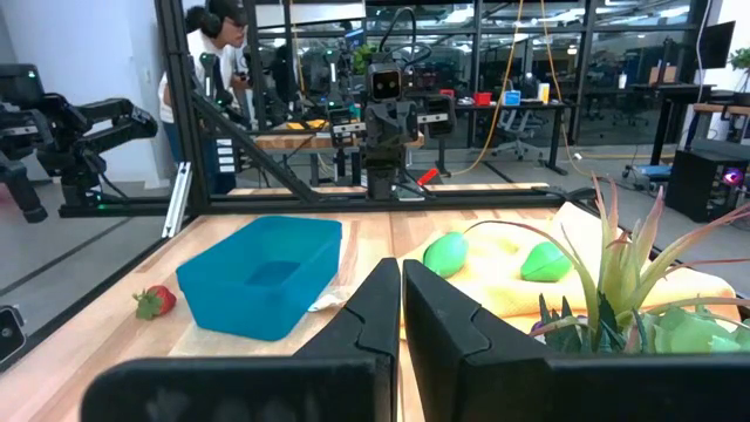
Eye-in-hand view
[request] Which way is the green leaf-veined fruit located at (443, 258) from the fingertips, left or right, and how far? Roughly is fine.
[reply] 0.08 m to the right.
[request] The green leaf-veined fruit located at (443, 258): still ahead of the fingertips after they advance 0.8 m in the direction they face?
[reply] No.
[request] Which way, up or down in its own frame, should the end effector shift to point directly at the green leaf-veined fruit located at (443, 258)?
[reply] Down.
